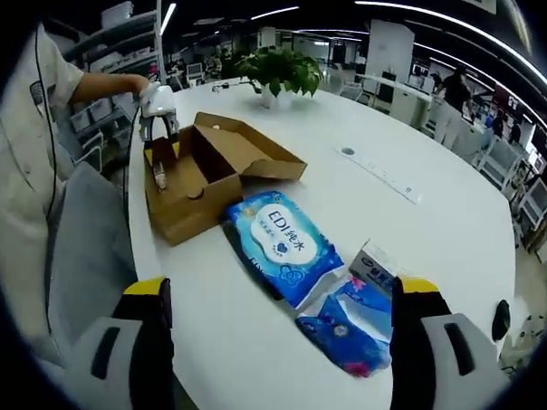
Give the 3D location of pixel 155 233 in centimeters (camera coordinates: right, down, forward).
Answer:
(-23.4, 5.9, 32.3)

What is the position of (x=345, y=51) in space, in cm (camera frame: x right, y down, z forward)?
(208.4, -453.0, 396.1)

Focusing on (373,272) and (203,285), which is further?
(203,285)

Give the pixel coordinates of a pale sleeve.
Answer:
(57, 82)

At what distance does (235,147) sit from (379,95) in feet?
15.344

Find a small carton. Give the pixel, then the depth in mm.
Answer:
[375,271], 221 mm

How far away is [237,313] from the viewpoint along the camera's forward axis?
232mm

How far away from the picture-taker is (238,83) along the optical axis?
133.1 cm

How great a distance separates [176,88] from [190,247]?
5571 mm

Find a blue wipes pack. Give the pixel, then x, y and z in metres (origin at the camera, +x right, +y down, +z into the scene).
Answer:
(282, 245), at (0.012, 0.057, 0.264)

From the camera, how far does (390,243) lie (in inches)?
11.82

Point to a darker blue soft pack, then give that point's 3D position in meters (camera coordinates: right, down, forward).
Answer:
[348,331], at (0.079, 0.139, 0.162)

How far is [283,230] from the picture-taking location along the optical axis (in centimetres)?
28.1

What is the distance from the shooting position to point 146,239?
12.33 inches

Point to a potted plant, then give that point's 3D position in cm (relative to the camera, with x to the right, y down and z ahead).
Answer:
(280, 73), at (2.2, -51.4, 62.1)

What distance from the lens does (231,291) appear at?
10.06 inches

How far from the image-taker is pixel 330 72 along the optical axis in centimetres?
408.0

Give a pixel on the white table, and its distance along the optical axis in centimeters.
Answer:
(352,209), 36.2 centimeters

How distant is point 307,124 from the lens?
0.658 m

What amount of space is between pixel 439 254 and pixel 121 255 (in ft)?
2.136

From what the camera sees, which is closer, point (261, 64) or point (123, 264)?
point (123, 264)

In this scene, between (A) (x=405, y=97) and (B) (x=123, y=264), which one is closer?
(B) (x=123, y=264)

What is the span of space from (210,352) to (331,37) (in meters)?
6.584
